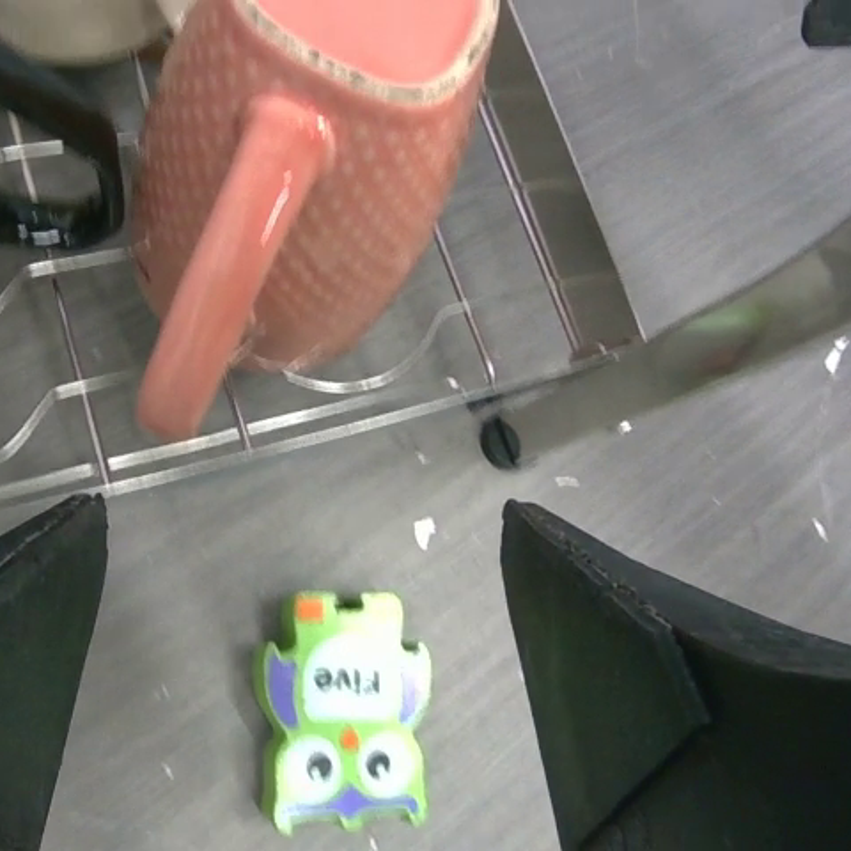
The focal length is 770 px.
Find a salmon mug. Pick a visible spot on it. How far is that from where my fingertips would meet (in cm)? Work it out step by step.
Where the fingertips would meet: at (302, 522), depth ≈ 14.9 cm
Salmon mug: at (312, 110), depth ≈ 13.9 cm
Forward = object depth - fingertip depth = 13.9 - 14.9 = -1.0 cm
Right of the fingertips ≈ 0.2 cm
Down from the fingertips ≈ -7.6 cm
Distance = sqrt(forward^2 + right^2 + down^2) = sqrt((-1.0)^2 + 0.2^2 + (-7.6)^2) = 7.7 cm
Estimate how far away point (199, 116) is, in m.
0.15
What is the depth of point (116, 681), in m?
0.24
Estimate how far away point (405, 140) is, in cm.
14.4
